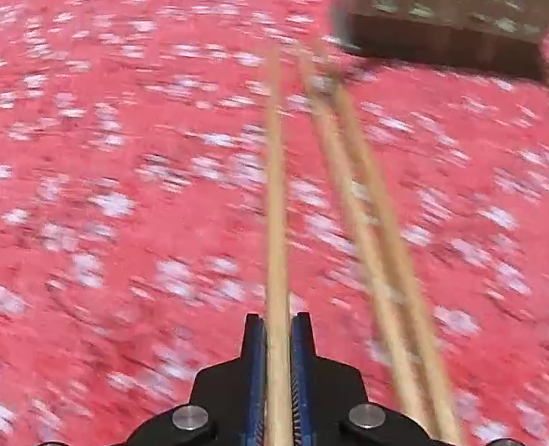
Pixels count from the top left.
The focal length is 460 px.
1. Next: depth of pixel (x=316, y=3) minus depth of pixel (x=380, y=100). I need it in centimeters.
About 5.8 centimetres
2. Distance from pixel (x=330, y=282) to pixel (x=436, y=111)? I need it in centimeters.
About 11.2 centimetres
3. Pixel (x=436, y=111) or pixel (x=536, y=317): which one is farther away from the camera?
Pixel (x=436, y=111)
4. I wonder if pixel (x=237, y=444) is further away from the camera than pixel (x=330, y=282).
No
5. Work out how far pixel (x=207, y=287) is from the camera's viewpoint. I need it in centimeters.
About 14.2 centimetres
